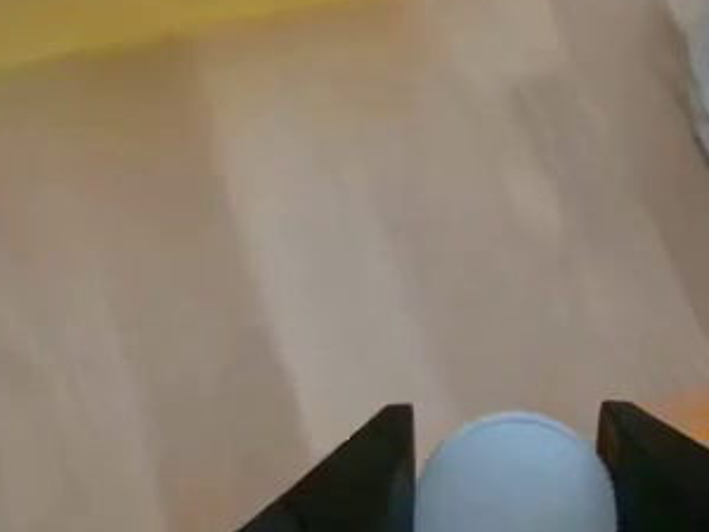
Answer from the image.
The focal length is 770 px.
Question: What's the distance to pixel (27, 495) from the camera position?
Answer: 0.239 meters

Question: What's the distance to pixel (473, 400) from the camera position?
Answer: 0.250 meters

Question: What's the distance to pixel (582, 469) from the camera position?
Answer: 0.095 meters

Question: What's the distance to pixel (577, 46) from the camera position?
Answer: 0.298 meters

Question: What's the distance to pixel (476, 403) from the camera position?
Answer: 0.250 meters

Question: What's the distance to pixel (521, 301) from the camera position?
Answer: 0.262 meters

